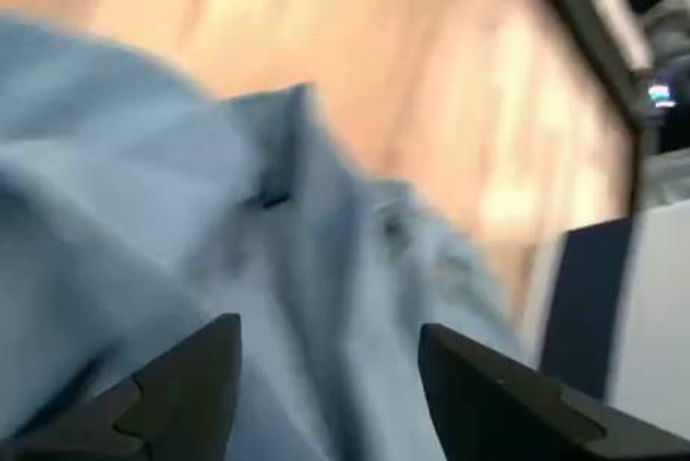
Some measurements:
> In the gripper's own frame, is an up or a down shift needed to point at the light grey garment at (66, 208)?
up
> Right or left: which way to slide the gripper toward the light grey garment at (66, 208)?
left
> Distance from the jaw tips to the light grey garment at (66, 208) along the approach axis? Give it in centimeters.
2
